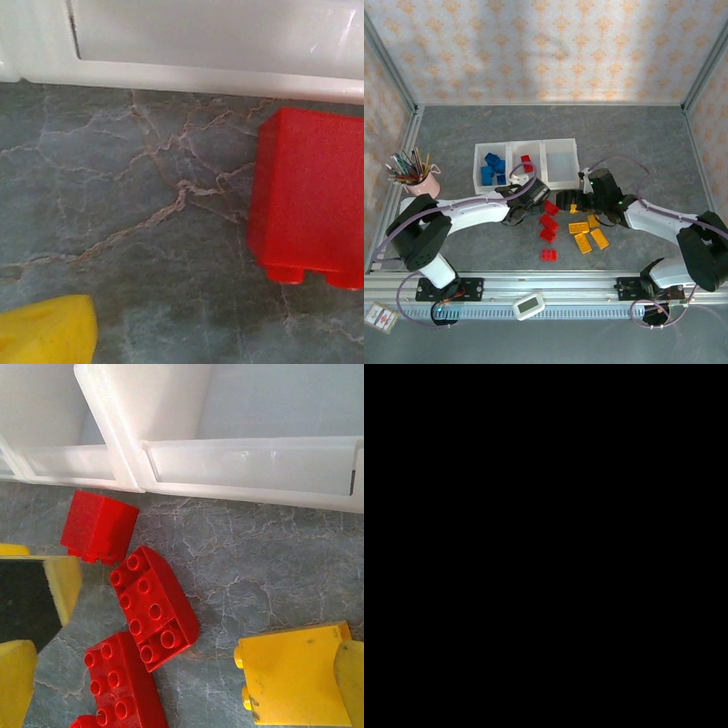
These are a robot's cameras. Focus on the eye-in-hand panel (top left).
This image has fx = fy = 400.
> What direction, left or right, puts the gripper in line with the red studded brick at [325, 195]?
right
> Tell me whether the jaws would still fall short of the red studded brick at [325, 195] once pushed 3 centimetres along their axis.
no
